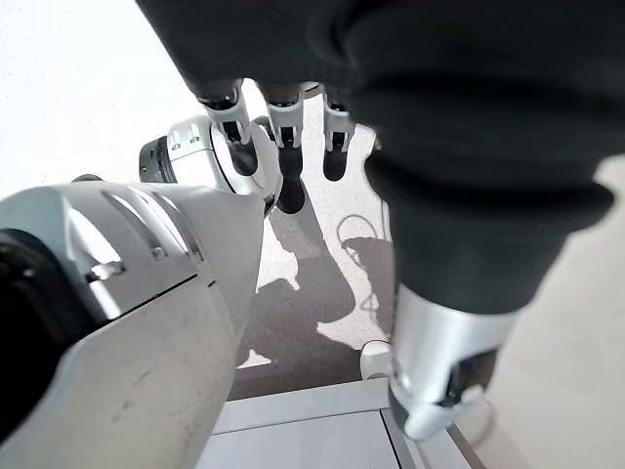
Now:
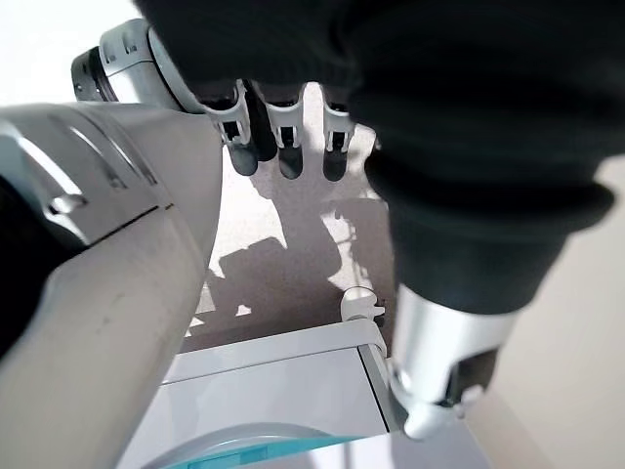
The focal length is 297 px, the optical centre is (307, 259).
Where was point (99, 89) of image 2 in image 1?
[161, 171]
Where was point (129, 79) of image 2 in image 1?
[189, 164]
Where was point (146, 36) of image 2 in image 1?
[209, 129]
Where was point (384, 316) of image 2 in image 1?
hidden
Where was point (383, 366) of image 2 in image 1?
hidden
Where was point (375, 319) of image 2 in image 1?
hidden
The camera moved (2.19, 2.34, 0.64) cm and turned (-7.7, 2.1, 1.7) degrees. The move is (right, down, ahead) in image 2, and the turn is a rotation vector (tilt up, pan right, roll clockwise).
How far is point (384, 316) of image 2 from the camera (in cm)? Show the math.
Match in image 1: hidden, so can't triangulate
Depth ≈ 76.0 cm
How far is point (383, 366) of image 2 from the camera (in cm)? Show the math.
Match in image 1: hidden, so can't triangulate
Depth ≈ 57.2 cm
